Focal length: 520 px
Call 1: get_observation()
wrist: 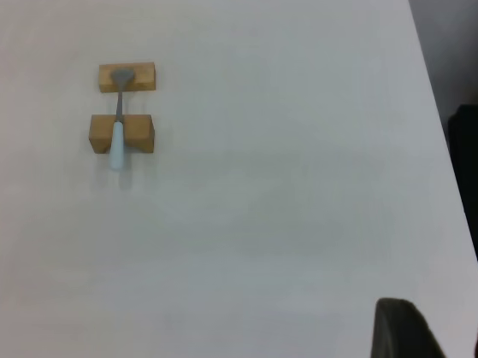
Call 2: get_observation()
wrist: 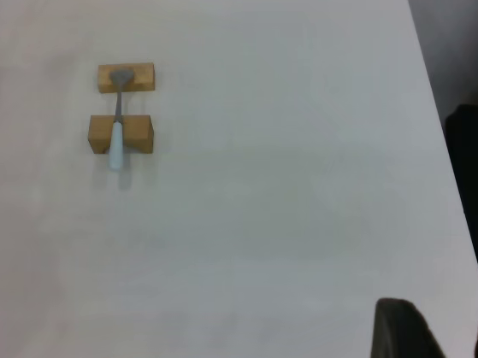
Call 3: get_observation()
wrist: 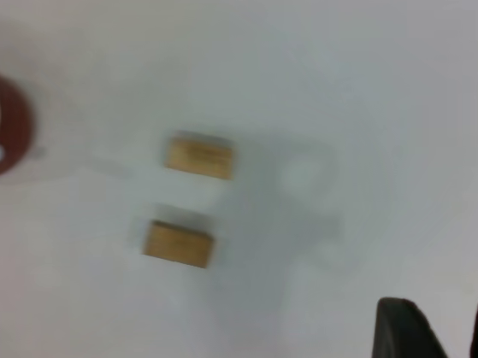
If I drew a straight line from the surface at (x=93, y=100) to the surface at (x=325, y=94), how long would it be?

22.3cm

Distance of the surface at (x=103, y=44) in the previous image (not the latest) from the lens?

62.1cm

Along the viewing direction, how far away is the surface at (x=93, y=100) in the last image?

49.1cm

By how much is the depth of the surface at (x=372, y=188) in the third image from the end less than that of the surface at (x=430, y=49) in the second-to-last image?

41.6cm

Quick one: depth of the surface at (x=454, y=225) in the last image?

53.1cm

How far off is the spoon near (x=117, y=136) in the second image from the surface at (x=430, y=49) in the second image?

65.7cm

